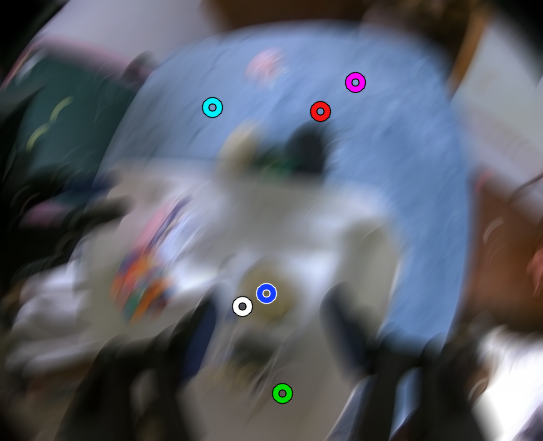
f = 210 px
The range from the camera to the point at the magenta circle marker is 20.8 centimetres.
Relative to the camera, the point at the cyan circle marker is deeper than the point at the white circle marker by 6.6 centimetres.
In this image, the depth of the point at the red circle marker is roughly 21.6 centimetres.
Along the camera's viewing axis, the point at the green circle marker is 18.6 centimetres out.
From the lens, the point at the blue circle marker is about 18.8 centimetres away.
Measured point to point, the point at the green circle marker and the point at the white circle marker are 11.3 centimetres apart.
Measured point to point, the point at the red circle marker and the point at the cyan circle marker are 16.2 centimetres apart.
